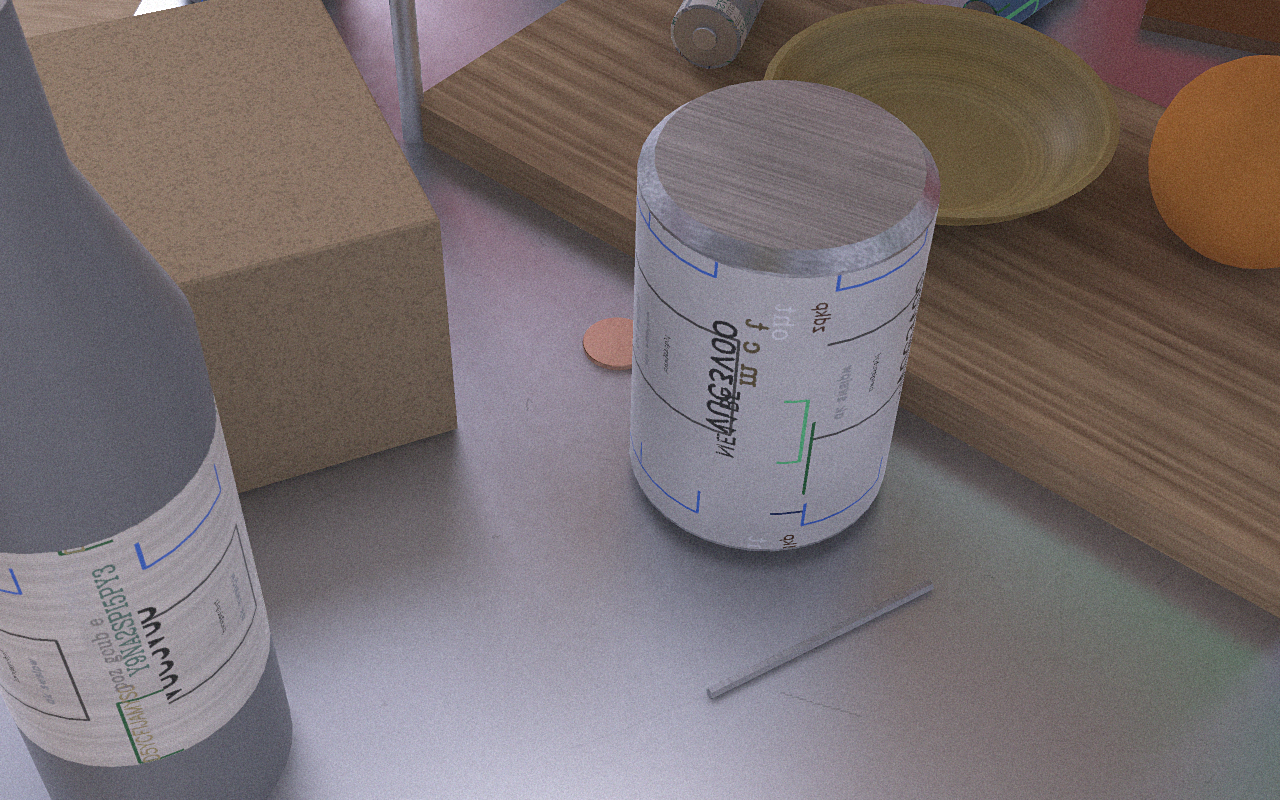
* **depth at the bowl at (969, 101) (centimeters):** 56.3
* **the coin at (610, 343) observed depth (centimeters):** 50.2
* **depth gap the spot at pixel (945, 7) vs the spot at pixel (353, 217) (centimeters):** 15.1
* **which nearer the spot at pixel (146, 522) or the can at (774, 308):** spot at pixel (146, 522)
* **the spot at pixel (342, 340) z-depth (centimeters):** 43.4
